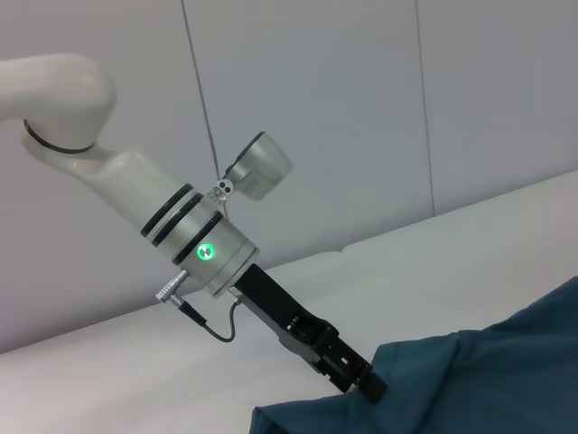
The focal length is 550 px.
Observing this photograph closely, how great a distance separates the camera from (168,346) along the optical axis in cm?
66.4

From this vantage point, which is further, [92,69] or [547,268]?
[547,268]

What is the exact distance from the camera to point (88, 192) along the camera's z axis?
2.440 feet

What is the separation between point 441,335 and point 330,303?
18.7cm

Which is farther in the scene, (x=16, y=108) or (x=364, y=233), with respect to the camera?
(x=364, y=233)

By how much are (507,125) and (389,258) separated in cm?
37.5

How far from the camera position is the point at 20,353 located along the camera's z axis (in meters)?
0.716

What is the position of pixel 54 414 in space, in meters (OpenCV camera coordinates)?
(-0.244, 0.199, 0.562)

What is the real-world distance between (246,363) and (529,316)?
0.981 ft

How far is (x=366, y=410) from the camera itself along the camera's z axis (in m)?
0.473

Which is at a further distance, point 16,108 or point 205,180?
point 205,180

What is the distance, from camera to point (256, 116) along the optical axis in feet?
2.650

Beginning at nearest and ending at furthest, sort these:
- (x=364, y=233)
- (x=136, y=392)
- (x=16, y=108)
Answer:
1. (x=16, y=108)
2. (x=136, y=392)
3. (x=364, y=233)

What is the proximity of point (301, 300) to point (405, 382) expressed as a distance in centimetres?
25.3

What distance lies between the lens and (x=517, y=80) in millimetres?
978

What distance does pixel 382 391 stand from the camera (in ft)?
1.545

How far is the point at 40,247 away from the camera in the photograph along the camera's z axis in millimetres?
738

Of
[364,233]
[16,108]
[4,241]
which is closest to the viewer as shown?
[16,108]

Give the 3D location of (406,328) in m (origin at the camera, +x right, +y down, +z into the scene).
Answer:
(0.125, 0.123, 0.611)

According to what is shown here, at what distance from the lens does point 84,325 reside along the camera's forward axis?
780 mm

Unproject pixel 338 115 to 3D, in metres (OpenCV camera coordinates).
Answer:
(0.068, -0.162, 0.858)

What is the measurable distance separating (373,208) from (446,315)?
12.94 inches

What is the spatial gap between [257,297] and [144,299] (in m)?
0.399
